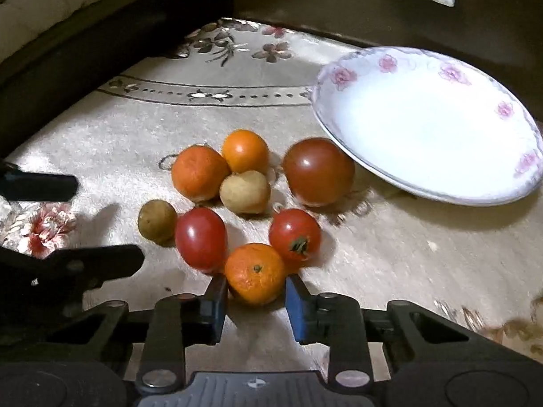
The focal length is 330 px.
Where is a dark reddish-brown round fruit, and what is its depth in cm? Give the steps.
Location: (319, 172)
Endpoints: (298, 142), (338, 199)
Span in pixels = √((338 − 298)² + (199 − 142)²) = 70 px
Physical span ≈ 4.0 cm
Distance = focal length × physical span / span in pixels = 330 × 4.0 / 70 = 18.9 cm
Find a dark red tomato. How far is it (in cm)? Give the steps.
Location: (200, 231)
Endpoints: (200, 207), (200, 271)
Span in pixels = 271 − 207 = 64 px
Physical span ≈ 3.4 cm
Distance = focal length × physical span / span in pixels = 330 × 3.4 / 64 = 17.5 cm
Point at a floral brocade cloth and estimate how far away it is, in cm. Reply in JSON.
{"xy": [521, 273], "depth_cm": 15.0}
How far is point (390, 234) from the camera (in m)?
0.182
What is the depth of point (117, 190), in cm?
22.1
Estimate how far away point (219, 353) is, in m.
0.149
